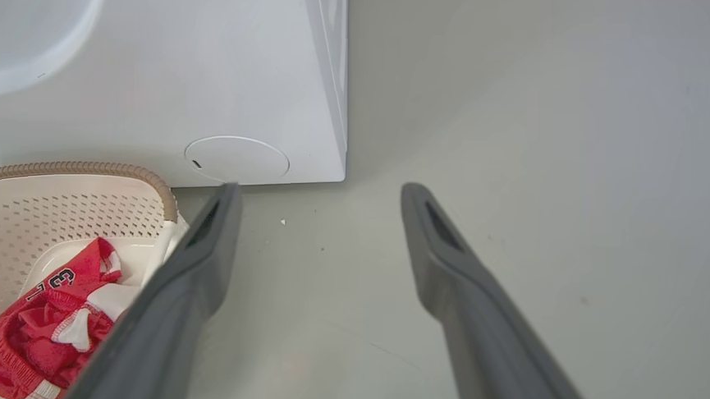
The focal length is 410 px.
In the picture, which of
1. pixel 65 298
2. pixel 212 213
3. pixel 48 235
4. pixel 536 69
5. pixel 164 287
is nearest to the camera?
pixel 164 287

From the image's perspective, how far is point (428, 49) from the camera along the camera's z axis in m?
0.605

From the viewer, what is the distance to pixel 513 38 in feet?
1.948

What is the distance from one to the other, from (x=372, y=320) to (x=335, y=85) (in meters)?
0.249

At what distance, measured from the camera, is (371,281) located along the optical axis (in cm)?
46.0

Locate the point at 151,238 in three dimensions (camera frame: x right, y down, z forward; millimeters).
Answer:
(-256, 49, 489)

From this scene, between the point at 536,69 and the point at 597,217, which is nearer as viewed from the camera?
the point at 597,217

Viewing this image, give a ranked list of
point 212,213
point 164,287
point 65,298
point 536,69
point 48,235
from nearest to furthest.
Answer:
point 164,287
point 212,213
point 65,298
point 48,235
point 536,69

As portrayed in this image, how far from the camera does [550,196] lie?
1.580 ft

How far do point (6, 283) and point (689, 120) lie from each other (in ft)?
2.825

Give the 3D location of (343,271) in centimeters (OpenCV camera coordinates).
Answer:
(-1.4, 8.1, 46.8)

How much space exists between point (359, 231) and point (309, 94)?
0.660 ft

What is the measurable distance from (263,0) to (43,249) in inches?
18.72

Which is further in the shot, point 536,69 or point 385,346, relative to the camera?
point 536,69

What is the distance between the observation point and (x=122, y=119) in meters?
0.360

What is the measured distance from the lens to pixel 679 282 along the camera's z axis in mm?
428

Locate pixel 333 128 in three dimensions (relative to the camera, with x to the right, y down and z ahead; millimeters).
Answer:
(-21, -70, 389)

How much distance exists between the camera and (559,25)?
0.596 meters

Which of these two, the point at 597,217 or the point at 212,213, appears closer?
the point at 212,213

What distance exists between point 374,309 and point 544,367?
1.277ft

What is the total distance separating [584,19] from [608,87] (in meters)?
0.129

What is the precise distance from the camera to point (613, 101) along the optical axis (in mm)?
530

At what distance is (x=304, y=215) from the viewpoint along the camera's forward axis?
50.4cm
